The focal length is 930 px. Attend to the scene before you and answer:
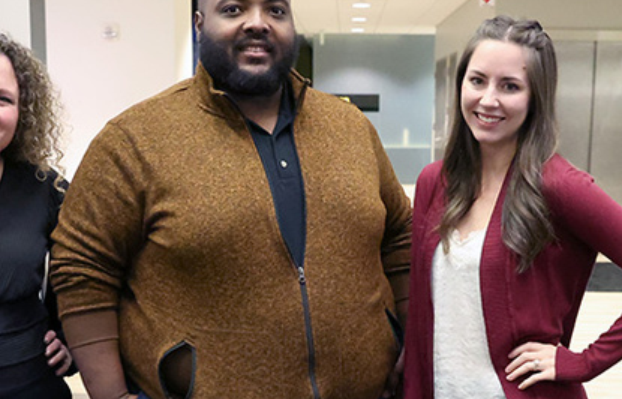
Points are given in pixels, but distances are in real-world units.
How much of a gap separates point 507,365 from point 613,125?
28.9 feet

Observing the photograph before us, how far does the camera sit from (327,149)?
1.78 meters

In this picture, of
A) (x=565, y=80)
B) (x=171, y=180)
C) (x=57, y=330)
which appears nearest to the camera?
(x=171, y=180)

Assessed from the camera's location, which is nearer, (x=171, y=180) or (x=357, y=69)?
(x=171, y=180)

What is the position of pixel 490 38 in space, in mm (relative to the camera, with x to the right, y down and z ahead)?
(332, -297, 1783)

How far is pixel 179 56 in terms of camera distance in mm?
7225

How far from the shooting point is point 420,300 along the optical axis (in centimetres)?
182

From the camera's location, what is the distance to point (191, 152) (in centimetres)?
166

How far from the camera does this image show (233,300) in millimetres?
1633

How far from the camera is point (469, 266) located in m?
1.76

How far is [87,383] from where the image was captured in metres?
1.75

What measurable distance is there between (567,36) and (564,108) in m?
0.72

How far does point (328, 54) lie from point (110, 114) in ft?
40.8

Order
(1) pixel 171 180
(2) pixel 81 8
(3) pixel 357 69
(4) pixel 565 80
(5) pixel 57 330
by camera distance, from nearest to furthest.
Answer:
(1) pixel 171 180, (5) pixel 57 330, (2) pixel 81 8, (4) pixel 565 80, (3) pixel 357 69

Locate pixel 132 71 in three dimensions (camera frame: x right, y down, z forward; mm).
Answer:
(-1349, -967, 7077)

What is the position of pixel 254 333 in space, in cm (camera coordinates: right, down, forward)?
(-10, 24, 163)

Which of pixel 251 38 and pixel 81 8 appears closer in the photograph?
pixel 251 38

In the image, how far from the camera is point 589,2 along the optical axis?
32.0 feet

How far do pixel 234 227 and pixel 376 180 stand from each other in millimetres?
352

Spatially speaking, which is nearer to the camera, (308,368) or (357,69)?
(308,368)

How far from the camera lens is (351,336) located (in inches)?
67.6

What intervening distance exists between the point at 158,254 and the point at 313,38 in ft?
56.8

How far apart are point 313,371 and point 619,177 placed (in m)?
9.03
